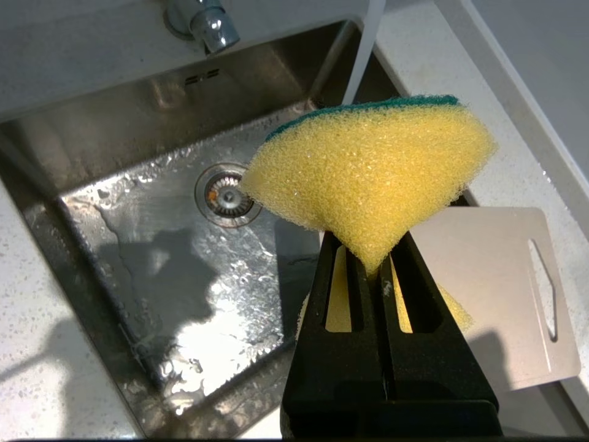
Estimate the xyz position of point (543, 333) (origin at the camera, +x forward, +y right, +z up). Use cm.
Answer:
(49.3, 32.8, -14.8)

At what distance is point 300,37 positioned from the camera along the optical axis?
53.2 centimetres

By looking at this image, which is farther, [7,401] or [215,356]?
[215,356]

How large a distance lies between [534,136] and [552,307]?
24.5 centimetres

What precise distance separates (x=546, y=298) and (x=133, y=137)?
0.612 metres

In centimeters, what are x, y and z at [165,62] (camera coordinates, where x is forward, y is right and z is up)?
(48.4, -14.9, 18.5)

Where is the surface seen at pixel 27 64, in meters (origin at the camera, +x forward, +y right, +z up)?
(0.439, -0.274, 0.162)

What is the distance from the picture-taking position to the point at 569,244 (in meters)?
0.545

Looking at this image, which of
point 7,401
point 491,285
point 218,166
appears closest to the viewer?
point 7,401

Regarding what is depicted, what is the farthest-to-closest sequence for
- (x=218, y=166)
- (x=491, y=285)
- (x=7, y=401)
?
(x=218, y=166), (x=491, y=285), (x=7, y=401)

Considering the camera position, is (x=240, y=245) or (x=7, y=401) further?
(x=240, y=245)

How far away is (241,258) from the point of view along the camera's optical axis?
0.642 meters

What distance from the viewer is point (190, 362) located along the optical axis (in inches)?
22.65

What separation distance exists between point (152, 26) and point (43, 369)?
0.386 m

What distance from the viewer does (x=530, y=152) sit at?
56.4cm

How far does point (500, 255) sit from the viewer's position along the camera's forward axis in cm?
51.1

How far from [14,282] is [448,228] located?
47.5cm

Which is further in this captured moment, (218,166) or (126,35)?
(218,166)

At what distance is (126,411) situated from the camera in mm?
381

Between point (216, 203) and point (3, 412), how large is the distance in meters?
0.370

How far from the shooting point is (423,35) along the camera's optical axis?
22.26 inches

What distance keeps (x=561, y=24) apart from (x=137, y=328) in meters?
0.686

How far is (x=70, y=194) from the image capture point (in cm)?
61.1
